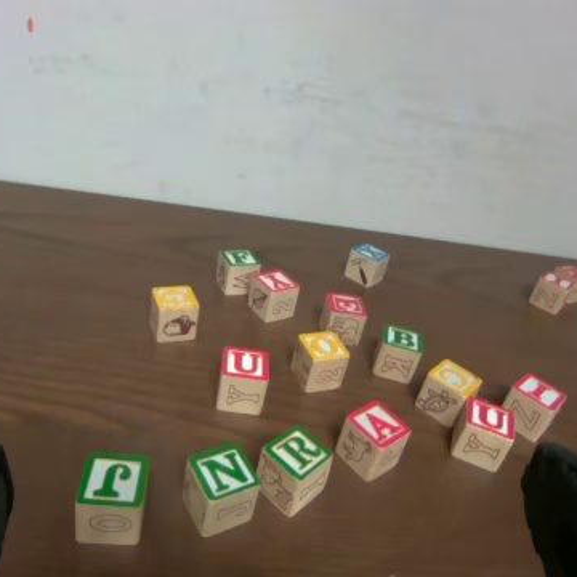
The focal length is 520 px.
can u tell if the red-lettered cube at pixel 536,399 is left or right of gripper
right
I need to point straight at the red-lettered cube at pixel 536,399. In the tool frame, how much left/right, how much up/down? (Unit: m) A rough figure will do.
0.19 right; 0.15 down
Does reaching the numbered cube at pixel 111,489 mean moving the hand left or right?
left
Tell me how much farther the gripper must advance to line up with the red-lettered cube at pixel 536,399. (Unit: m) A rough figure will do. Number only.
0.21
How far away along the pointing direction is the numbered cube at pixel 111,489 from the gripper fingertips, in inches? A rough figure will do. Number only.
4
